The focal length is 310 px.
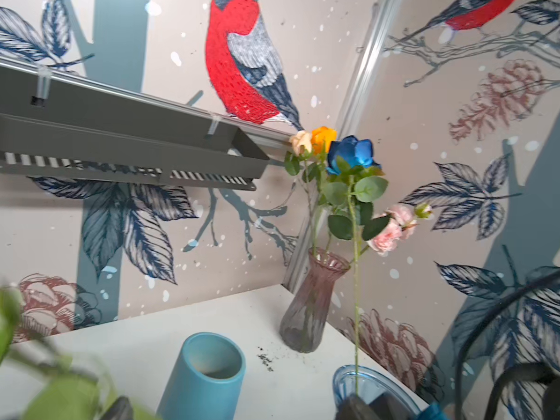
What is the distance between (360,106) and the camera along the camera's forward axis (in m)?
0.91

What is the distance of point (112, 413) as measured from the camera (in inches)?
2.93

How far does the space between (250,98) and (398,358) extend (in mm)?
705

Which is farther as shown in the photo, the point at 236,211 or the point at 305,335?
the point at 236,211

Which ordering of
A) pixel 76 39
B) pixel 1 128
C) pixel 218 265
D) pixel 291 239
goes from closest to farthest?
1. pixel 1 128
2. pixel 76 39
3. pixel 218 265
4. pixel 291 239

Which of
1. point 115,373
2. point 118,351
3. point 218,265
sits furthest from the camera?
point 218,265

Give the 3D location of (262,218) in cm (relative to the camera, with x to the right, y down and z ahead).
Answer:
(-5.5, 2.4, 87.3)

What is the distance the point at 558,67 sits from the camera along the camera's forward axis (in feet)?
2.15

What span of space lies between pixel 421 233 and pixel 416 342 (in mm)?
251

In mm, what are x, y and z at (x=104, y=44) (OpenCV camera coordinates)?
(-270, -237, 462)

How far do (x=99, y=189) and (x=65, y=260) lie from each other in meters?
0.14

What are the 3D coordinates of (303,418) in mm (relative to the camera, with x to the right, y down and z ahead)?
(39, 354, 565)

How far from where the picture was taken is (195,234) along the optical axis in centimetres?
72.3

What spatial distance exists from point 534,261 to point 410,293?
0.24 meters

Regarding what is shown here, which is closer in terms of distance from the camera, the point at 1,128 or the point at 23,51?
the point at 1,128

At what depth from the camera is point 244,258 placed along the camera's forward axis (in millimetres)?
872

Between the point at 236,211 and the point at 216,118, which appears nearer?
the point at 216,118

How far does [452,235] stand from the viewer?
30.03 inches

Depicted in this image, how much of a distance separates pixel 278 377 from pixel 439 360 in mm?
399

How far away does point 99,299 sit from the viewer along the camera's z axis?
0.59 m

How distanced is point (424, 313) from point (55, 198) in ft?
2.69

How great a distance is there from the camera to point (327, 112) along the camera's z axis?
89.2 cm

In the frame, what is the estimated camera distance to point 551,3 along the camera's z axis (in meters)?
0.67
